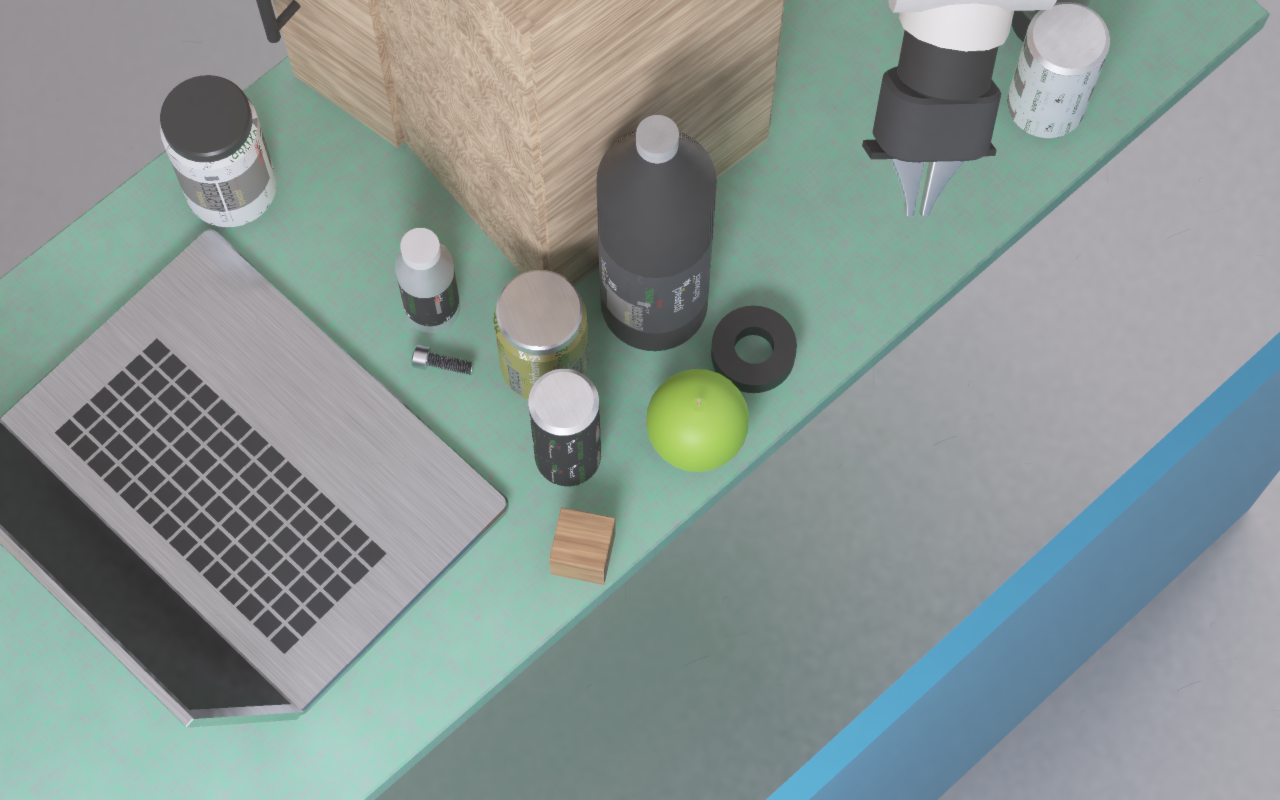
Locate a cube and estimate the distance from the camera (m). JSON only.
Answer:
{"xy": [582, 546], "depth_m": 1.924}

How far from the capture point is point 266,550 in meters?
1.954

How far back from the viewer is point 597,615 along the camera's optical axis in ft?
9.342

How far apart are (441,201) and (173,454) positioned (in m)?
0.305

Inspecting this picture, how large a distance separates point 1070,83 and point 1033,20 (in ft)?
0.192

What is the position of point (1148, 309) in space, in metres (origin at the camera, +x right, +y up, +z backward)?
(0.606, 0.108, -2.976)

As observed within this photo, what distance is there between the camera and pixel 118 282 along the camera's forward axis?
204.4 centimetres

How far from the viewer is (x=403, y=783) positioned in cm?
278.2

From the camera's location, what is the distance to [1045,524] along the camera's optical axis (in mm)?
2885

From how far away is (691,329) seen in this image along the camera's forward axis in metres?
2.011

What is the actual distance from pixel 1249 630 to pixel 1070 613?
2.489 ft

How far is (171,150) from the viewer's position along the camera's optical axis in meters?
1.953

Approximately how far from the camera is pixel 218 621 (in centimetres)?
193.6

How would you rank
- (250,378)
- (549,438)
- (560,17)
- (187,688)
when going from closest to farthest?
(560,17) < (187,688) < (549,438) < (250,378)

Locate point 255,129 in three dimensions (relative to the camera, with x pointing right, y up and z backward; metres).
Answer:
(-0.302, 0.212, -1.961)

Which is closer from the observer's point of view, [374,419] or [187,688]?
[187,688]

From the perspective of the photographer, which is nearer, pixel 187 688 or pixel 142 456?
pixel 187 688

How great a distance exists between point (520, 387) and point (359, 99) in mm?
278
